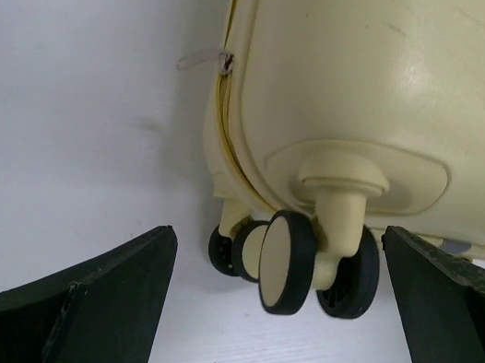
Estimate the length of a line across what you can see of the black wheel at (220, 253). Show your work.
Physical size ~ 4.1 cm
Edge pixels: (217, 227), (224, 274)
Size in pixels = sqrt((224 - 217)**2 + (274 - 227)**2) = 48 px
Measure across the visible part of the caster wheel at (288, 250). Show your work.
Physical size ~ 4.3 cm
Edge pixels: (279, 314), (294, 212)
Size in pixels = sqrt((294 - 279)**2 + (314 - 212)**2) = 103 px
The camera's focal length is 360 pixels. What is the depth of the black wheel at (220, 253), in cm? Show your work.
Distance from the camera = focal length * physical size / size in pixels = 360 * 4.1 / 48 = 30.7 cm
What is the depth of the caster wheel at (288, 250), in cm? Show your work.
Distance from the camera = focal length * physical size / size in pixels = 360 * 4.3 / 103 = 15.0 cm
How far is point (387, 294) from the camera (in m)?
0.431
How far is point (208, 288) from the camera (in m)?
0.337
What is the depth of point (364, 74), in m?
0.139
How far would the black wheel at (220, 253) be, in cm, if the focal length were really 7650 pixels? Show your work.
Distance from the camera = focal length * physical size / size in pixels = 7650 * 4.1 / 48 = 653.4 cm
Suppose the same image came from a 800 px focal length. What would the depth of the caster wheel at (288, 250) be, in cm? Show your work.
Distance from the camera = focal length * physical size / size in pixels = 800 * 4.3 / 103 = 33.4 cm
